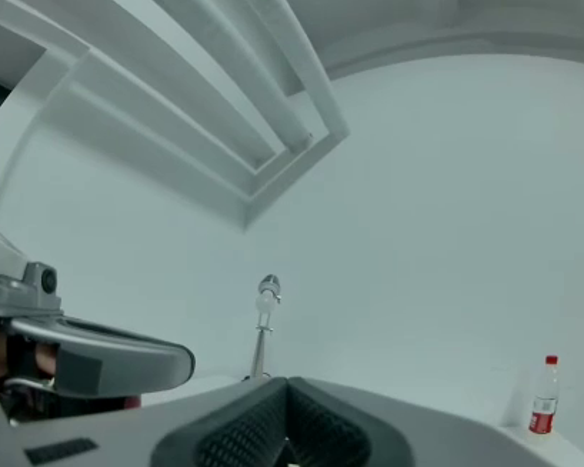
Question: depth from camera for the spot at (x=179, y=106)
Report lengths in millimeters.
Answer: 844

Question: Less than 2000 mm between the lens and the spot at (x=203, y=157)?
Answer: Yes

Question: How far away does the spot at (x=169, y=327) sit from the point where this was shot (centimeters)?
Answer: 64.9

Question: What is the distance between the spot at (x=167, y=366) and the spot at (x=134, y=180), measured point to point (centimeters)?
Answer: 76.2

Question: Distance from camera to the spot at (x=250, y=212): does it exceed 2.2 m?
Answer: No

